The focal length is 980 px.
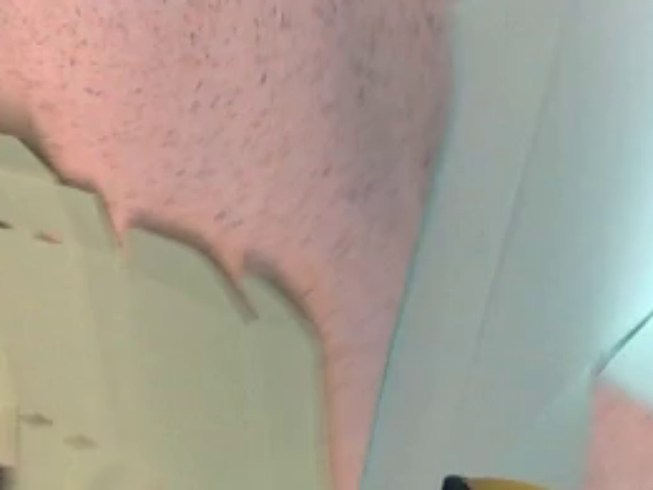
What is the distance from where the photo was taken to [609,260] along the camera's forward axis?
0.900ft

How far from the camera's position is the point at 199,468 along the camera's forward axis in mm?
556

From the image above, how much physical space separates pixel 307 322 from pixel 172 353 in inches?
4.31

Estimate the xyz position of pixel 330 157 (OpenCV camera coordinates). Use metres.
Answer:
(0.001, -0.037, 0.411)

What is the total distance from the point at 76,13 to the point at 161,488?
0.29 meters

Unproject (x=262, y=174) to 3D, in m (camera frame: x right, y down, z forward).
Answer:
(-0.029, -0.032, 0.440)

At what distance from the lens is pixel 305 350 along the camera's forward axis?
0.46 m

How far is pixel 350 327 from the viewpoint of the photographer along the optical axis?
1.445ft

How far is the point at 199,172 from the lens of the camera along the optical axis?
1.532 feet

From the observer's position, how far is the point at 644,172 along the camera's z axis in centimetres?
26.3

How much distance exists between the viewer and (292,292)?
0.46 m

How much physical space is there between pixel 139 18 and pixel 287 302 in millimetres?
152

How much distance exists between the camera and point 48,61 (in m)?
0.51

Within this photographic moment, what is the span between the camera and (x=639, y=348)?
0.32 meters

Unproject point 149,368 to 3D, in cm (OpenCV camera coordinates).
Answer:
(-10.1, 6.9, 55.4)

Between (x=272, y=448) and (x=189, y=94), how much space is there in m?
0.18

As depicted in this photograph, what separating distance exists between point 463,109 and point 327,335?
0.31 meters
